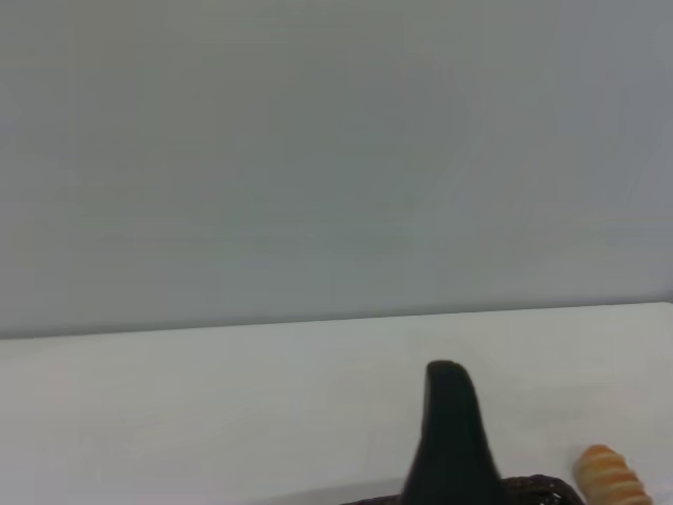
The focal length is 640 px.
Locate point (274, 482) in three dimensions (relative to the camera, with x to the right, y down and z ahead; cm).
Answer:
(-6.9, 22.3, 65.1)

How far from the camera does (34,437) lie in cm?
63.2

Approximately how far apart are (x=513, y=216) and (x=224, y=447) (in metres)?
0.41

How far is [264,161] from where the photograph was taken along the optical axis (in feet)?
2.03

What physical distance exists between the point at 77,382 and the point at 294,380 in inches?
9.20

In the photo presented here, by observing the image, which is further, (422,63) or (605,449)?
(422,63)

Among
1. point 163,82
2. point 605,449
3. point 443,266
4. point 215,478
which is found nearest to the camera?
point 605,449

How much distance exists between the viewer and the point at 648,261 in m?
0.86

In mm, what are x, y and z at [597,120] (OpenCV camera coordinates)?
(261, -144, 668)

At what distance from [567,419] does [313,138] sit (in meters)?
0.53

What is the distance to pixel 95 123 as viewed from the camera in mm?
558

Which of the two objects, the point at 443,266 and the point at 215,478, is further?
the point at 443,266

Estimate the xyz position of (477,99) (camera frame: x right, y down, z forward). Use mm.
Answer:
(128, -154, 618)

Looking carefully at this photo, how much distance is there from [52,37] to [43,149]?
10.7 centimetres

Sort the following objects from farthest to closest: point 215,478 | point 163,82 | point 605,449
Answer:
point 215,478 → point 163,82 → point 605,449

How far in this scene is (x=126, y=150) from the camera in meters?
0.58

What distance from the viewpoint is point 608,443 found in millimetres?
96

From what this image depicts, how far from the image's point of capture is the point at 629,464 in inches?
3.95

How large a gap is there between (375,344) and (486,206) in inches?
8.91

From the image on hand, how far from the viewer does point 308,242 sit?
27.96 inches

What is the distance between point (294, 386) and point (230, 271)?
0.500ft

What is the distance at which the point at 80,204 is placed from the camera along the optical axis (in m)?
0.61

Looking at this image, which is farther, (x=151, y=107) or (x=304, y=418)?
(x=304, y=418)
